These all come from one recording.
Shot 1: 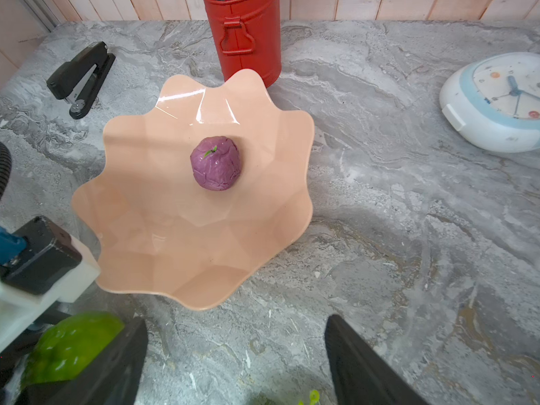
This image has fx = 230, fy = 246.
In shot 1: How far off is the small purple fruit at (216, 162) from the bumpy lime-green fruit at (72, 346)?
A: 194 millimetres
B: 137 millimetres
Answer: A: 194 millimetres
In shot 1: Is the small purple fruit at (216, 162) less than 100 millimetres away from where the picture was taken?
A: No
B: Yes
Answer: A: No
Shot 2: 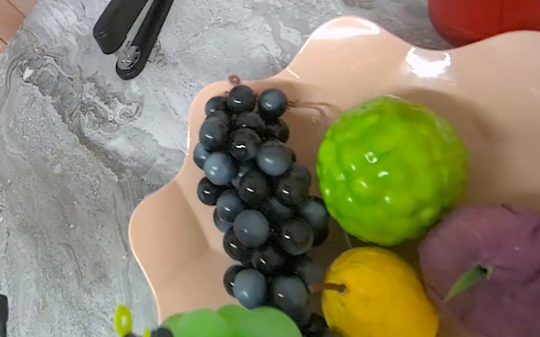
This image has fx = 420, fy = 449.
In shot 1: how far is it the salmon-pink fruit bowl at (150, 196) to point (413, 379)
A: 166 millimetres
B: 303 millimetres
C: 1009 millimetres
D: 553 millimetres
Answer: B: 303 millimetres
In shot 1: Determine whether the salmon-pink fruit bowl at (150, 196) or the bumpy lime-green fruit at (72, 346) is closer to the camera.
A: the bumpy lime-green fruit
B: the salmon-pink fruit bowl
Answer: A: the bumpy lime-green fruit
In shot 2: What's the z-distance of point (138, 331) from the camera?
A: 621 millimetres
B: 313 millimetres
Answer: B: 313 millimetres
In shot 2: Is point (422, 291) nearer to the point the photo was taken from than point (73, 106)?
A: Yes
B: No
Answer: A: Yes
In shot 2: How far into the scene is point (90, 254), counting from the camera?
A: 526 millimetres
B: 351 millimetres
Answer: B: 351 millimetres
